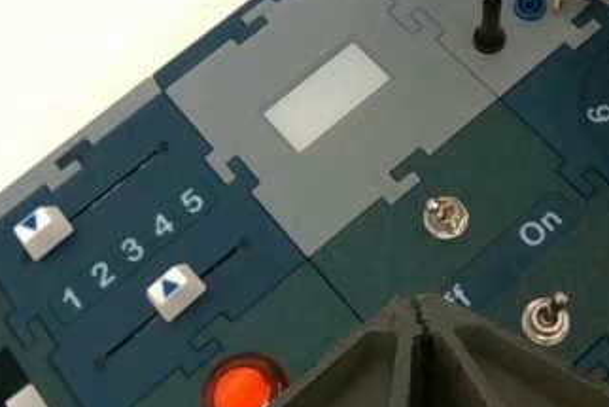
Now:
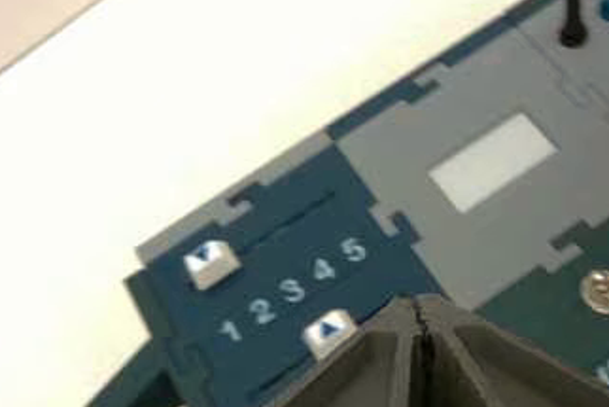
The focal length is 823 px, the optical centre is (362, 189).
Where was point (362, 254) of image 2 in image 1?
[200, 205]
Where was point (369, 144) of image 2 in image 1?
[199, 89]
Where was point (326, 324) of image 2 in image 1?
[166, 281]
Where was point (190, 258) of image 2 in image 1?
[19, 228]
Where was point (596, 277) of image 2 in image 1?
[433, 204]
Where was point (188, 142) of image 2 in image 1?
[19, 101]
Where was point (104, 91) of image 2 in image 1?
out of view
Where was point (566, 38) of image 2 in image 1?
out of view
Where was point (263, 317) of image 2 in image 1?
[105, 280]
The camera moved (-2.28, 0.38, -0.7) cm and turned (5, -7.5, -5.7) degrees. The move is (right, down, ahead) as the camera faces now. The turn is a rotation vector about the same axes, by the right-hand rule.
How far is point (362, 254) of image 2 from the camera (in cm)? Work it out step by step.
In image 1: (200, 205)
Lens distortion: small
Corrected for the turn = (200, 205) rotated by (-5, 7.5, 5.7) degrees = (305, 266)
Disparity in x = 305 - 362 = -57 px
Pixels from centre = 305 - 362 = -57 px
Depth = (focal length * move right - pixels from centre * move ahead) / disparity = (823 * (-2.28) - (-57) * (-0.7)) / (-57) = (-1876.44 - 39.9) / (-57) = -1916.34 / (-57) = 33.6 cm
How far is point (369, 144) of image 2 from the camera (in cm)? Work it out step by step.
In image 1: (199, 89)
Lens distortion: small
Corrected for the turn = (199, 89) rotated by (-5, 7.5, 5.7) degrees = (316, 152)
Disparity in x = 316 - 369 = -53 px
Pixels from centre = 316 - 362 = -46 px
Depth = (focal length * move right - pixels from centre * move ahead) / disparity = (823 * (-2.28) - (-46) * (-0.7)) / (-53) = (-1876.44 - 32.2) / (-53) = -1908.64 / (-53) = 36.0 cm
